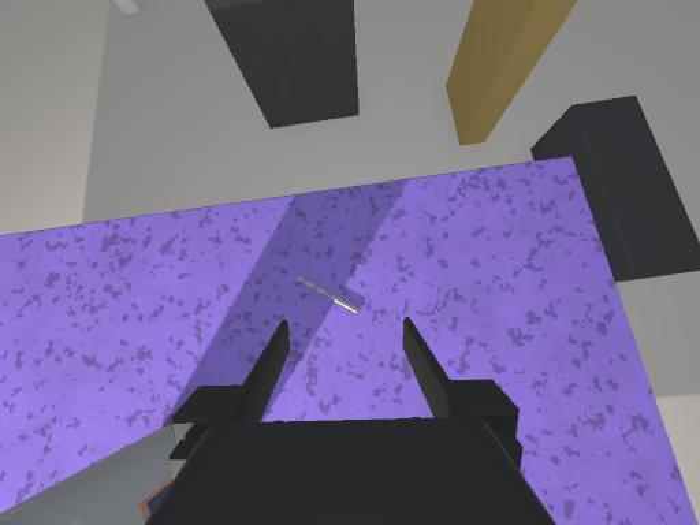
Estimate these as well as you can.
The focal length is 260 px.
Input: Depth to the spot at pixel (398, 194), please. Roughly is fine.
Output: Approximately 9 inches.
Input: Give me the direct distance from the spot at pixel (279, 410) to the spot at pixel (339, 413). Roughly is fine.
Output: Approximately 2 inches.
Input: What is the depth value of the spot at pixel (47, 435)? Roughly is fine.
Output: Approximately 8 inches.
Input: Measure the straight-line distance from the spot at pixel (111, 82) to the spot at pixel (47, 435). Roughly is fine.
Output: Approximately 80 inches.
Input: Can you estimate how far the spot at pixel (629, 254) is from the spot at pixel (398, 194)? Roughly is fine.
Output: Approximately 40 inches.
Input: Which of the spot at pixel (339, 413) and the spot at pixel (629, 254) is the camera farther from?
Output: The spot at pixel (629, 254).
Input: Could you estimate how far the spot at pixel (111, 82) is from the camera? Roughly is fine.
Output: Approximately 57 inches.
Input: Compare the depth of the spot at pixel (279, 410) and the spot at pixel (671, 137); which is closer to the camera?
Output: The spot at pixel (279, 410).
